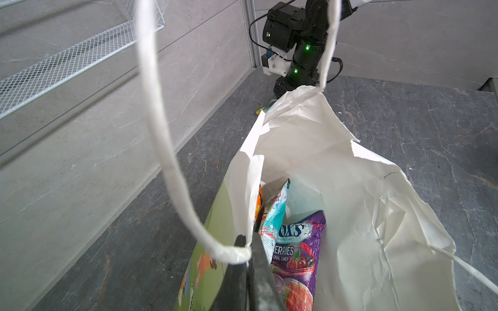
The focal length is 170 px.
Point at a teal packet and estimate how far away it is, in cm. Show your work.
Pixel: (275, 212)
Edge pixels: (262, 217), (282, 223)
Size in the image = √((282 - 262)² + (223 - 217)²) = 21 px
True size ≈ 2.8 cm
Distance = focal length × true size / size in the image = 170 × 2.8 / 21 = 22.7 cm
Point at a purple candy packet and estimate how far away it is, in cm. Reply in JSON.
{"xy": [299, 256], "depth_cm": 22.7}
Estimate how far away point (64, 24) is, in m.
0.301
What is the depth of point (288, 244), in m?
0.239
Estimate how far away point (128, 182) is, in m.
0.463
